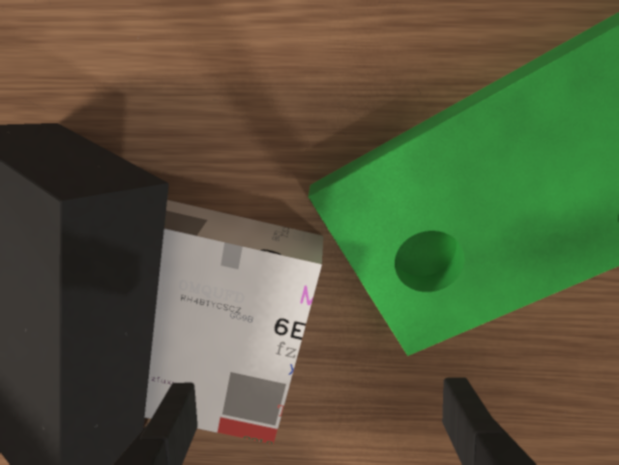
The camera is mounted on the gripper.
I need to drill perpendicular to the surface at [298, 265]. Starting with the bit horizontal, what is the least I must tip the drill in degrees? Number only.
90
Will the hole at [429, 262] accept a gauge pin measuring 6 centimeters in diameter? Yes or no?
No.
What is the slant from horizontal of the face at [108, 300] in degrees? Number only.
58
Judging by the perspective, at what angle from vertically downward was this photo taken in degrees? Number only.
24
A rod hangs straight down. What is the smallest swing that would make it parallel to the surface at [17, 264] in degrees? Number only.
58
